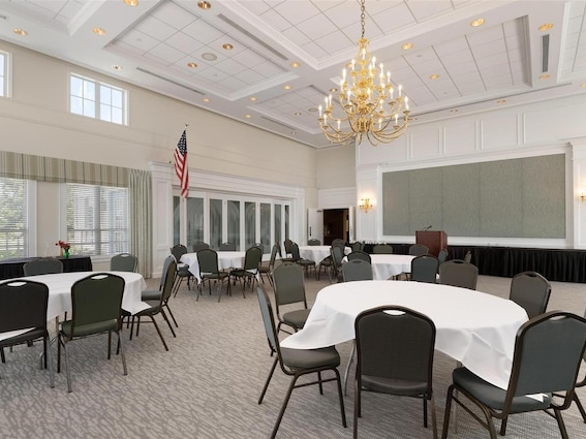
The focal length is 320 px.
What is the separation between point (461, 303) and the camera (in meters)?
2.60

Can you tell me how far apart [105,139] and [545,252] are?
11367mm

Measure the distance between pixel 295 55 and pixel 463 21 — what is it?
10.1ft

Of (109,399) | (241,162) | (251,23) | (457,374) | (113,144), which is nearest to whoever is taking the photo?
(457,374)

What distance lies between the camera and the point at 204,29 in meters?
5.94

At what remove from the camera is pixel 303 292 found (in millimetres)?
3723

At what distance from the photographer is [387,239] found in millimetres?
11524

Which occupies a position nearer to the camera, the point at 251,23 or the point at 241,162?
the point at 251,23

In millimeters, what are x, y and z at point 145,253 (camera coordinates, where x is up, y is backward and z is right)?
(-879, -8310, -3807)

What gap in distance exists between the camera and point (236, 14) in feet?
17.7

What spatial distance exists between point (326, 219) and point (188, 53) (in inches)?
368

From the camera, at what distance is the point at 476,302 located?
8.66 ft

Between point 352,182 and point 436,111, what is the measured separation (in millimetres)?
4566

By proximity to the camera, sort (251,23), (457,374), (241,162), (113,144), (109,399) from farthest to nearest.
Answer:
(241,162) → (113,144) → (251,23) → (109,399) → (457,374)

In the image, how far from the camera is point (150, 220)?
8.51 meters

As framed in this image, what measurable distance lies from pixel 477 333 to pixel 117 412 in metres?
2.70

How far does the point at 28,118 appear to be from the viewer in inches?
256

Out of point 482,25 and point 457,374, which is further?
point 482,25

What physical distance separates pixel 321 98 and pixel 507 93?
4.86 m

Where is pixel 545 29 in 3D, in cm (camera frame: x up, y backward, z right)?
(337, -576, 447)

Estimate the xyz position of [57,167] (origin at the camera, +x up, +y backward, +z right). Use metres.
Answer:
(1.10, -6.88, -5.03)

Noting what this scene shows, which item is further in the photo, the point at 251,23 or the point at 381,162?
the point at 381,162

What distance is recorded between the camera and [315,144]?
13825 mm
